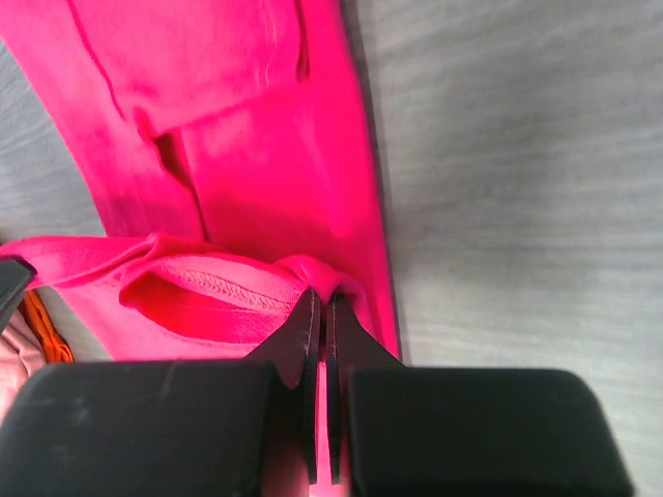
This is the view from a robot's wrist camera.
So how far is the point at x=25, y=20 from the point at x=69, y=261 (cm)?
about 12.9 centimeters
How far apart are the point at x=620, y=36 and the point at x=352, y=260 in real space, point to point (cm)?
about 9.8 centimeters
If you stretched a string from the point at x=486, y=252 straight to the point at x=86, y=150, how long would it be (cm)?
about 21.7 centimeters
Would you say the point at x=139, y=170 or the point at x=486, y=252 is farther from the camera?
the point at x=139, y=170
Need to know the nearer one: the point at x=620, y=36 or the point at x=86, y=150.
the point at x=620, y=36
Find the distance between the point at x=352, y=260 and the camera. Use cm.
about 14.9 centimeters
